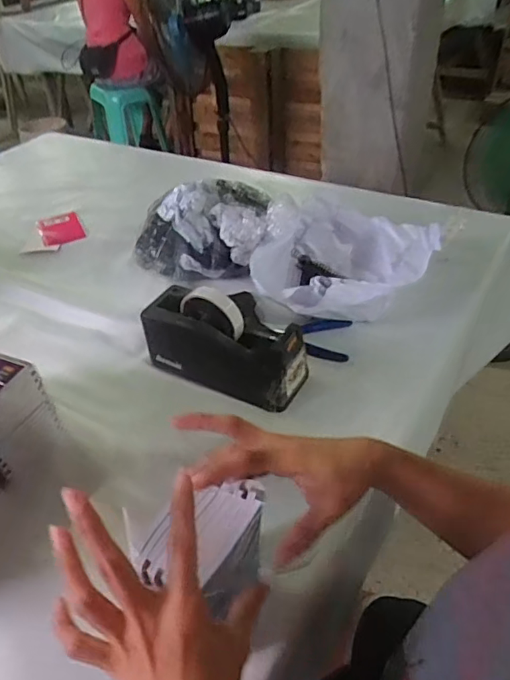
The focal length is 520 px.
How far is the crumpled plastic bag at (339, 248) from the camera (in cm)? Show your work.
Edges: (259, 245), (418, 281)
Actual span ~ 24.1 cm
Span in pixels = sqrt((418 - 259)**2 + (281 - 245)**2) = 163 px
Distance = focal length * actual span / span in pixels = 520 * 24.1 / 163 = 76.9 cm
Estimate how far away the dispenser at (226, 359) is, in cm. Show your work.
Edges: (142, 311), (309, 373)
Actual span ~ 22.3 cm
Span in pixels = sqrt((309 - 142)**2 + (373 - 311)**2) = 178 px
Distance = focal length * actual span / span in pixels = 520 * 22.3 / 178 = 65.1 cm
